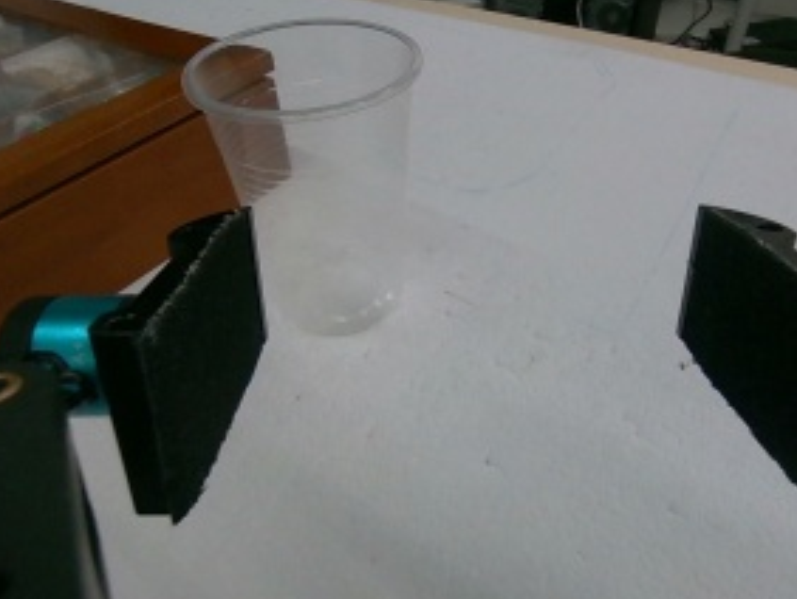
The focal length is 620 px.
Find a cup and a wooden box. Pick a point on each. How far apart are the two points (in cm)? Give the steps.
Cup: at (298, 89), depth ≈ 21.7 cm
Wooden box: at (38, 216), depth ≈ 20.6 cm
Offset in the image plane ≈ 9.7 cm
Depth offset = 21.7 - 20.6 = 1.1 cm
Distance = √(offset in the image plane² + depth offset²) = √(9.7² + 1.1²) = 9.8 cm
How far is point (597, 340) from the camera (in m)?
0.221
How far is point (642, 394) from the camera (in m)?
0.203
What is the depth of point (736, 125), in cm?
33.6
